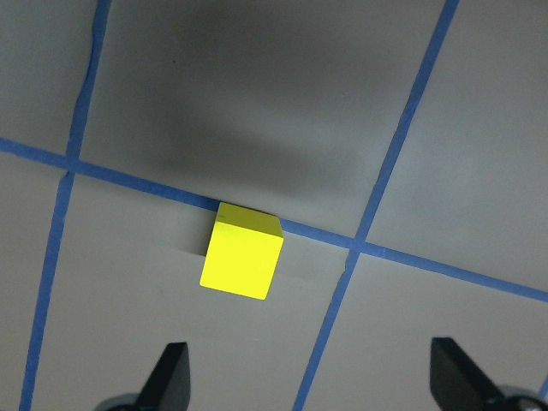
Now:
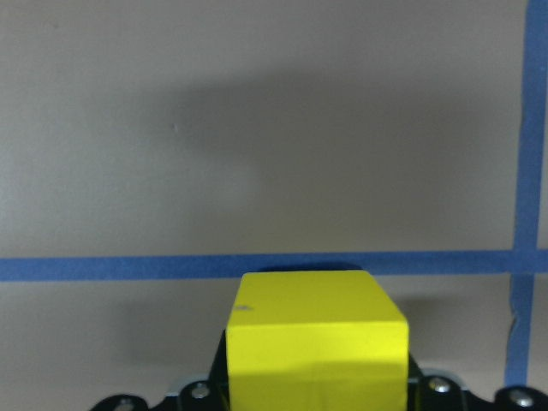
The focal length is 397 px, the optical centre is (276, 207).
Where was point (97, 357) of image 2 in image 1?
[137, 231]
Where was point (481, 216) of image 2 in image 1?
[345, 219]
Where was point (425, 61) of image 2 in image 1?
[343, 141]
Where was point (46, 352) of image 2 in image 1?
[111, 221]
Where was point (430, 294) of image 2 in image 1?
[310, 248]
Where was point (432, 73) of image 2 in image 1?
[344, 147]
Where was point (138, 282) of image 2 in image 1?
[171, 200]
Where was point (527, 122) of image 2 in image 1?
[379, 183]
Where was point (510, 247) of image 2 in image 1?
[353, 237]
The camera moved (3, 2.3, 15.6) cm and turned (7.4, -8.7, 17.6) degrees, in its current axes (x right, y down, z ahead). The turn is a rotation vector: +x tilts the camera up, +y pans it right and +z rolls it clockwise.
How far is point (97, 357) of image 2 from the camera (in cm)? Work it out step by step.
In image 1: (137, 231)
Lens distortion: small
Corrected for the turn = (137, 231) rotated by (-7.4, 8.7, -17.6) degrees = (220, 312)
Parallax in x = 220 - 97 = 123 px
Pixels from centre = 220 - 276 = -56 px
Depth = (focal length * move right - pixels from centre * move ahead) / parallax = (397 * 3 - (-56) * 15.6) / 123 = (1191 - (-873.6)) / 123 = 2064.6 / 123 = 16.8 cm
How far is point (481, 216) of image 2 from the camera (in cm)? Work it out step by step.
In image 1: (345, 219)
Lens distortion: small
Corrected for the turn = (345, 219) rotated by (-7.4, 8.7, -17.6) degrees = (418, 239)
Parallax in x = 418 - 481 = -63 px
Pixels from centre = 418 - 276 = 142 px
Depth = (focal length * move right - pixels from centre * move ahead) / parallax = (397 * 3 - 142 * 15.6) / (-63) = (1191 - 2215.2) / (-63) = -1024.2 / (-63) = 16.3 cm
